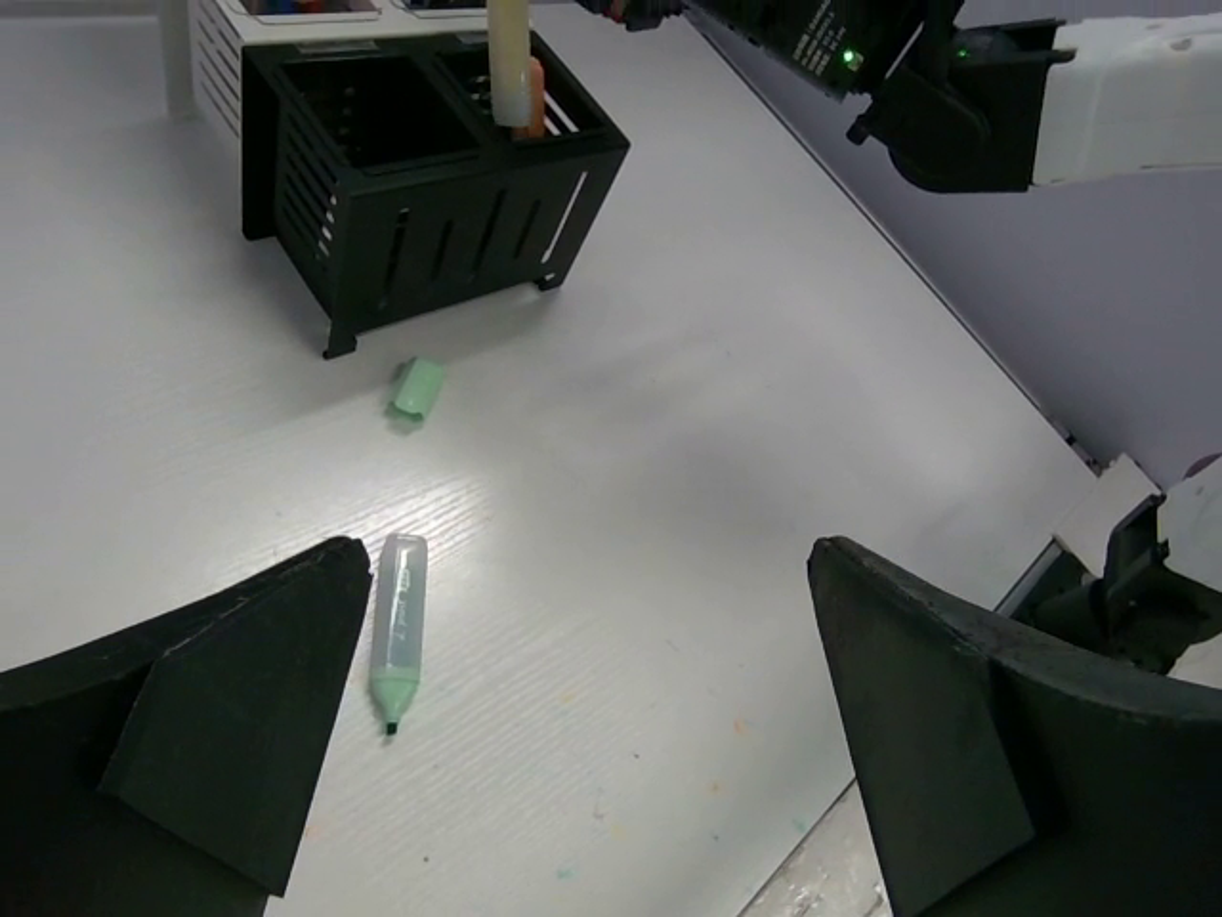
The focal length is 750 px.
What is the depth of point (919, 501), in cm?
59.8
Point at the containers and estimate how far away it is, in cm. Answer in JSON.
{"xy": [442, 237], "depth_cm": 41.5}
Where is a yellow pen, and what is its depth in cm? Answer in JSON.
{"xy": [510, 58], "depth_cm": 40.4}
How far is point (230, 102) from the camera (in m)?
0.428
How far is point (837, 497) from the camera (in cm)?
56.3
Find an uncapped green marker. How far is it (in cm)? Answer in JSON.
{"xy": [398, 633], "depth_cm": 38.1}
